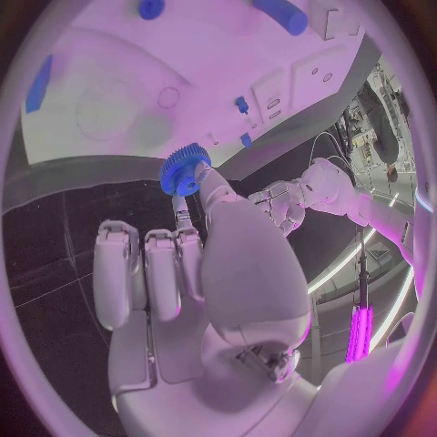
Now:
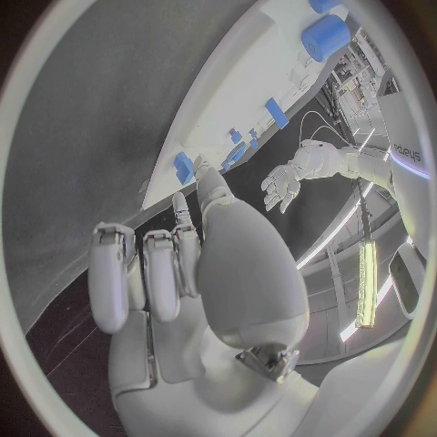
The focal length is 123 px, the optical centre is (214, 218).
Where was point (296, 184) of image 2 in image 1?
[300, 210]
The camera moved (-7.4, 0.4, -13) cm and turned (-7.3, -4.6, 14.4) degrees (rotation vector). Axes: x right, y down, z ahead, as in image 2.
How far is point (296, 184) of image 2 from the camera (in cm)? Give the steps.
Same point in image 1: (300, 210)
Lens distortion: too large to triangulate
Depth: about 30.9 cm
